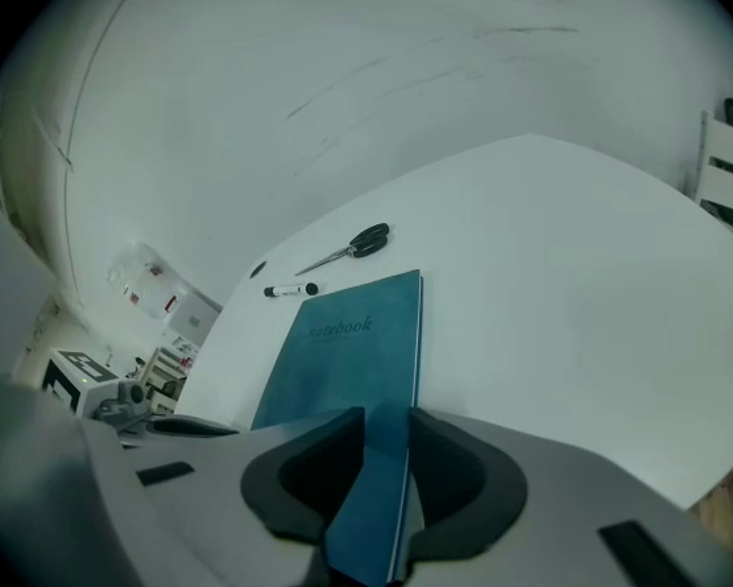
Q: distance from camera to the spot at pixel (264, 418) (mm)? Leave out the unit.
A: 144
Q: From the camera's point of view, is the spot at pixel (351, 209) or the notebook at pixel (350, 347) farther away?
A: spot at pixel (351, 209)
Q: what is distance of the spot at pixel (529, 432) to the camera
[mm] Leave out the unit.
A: 67
